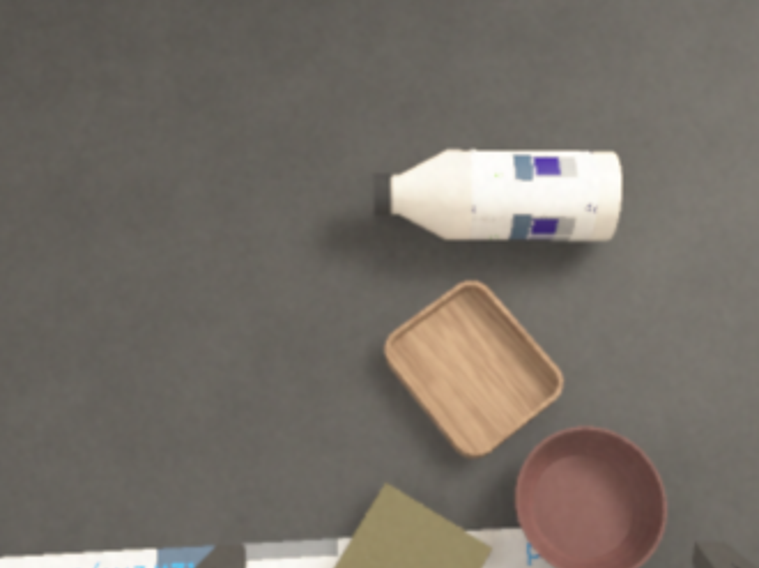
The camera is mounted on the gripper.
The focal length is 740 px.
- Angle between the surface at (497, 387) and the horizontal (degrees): 0
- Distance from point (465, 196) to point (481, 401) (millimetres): 138
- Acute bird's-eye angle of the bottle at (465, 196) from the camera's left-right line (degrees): 1
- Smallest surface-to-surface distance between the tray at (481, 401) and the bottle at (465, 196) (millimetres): 31
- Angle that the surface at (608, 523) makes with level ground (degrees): 0
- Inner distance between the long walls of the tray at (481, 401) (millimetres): 81
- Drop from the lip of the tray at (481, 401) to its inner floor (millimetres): 13
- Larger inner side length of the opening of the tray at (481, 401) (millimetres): 97
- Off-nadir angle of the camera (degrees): 23
